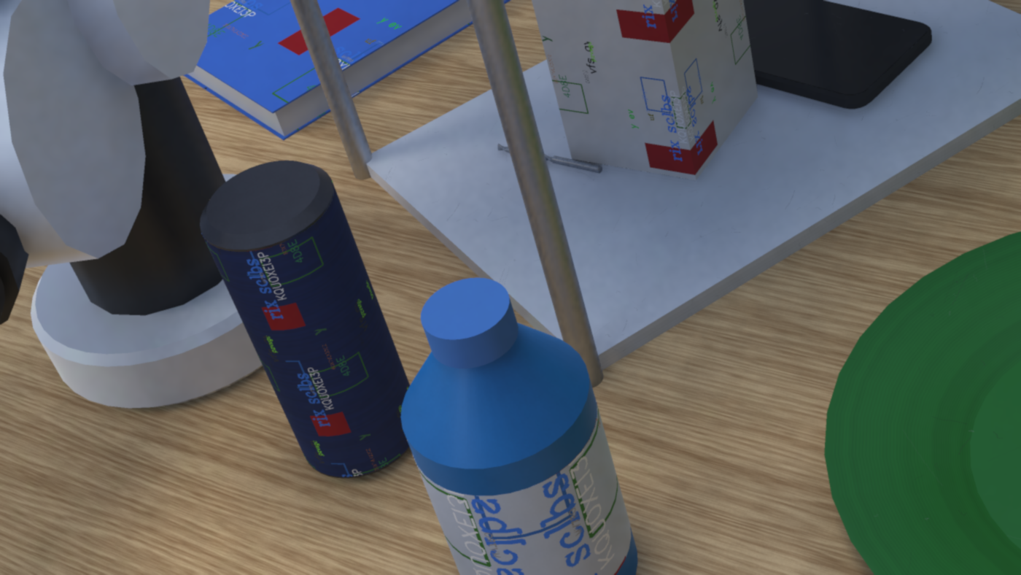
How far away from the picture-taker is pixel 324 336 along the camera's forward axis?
1.938ft

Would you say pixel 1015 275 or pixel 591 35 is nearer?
pixel 1015 275

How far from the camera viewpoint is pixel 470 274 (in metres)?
0.731

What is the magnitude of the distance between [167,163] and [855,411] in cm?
31.3

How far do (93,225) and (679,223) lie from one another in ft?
0.882

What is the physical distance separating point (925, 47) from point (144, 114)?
385 mm

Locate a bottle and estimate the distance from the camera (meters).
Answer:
(513, 444), 0.499 meters

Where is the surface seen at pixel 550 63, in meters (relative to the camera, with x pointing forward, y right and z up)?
(0.730, 0.019, 0.107)

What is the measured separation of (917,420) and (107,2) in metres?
0.348

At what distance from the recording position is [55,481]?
27.05 inches

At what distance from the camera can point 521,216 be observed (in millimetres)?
742

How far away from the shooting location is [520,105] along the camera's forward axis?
56.2 cm

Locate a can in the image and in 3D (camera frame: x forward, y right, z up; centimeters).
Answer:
[311,314], at (58.3, -7.6, -1.0)

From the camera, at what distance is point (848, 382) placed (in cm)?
59.8

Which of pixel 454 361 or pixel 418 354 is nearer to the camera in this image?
pixel 454 361

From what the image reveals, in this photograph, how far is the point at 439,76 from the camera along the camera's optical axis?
2.872 ft

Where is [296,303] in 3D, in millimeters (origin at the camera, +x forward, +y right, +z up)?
(578, -81, -6)

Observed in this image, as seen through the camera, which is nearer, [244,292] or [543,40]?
[244,292]

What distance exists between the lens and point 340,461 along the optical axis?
633mm
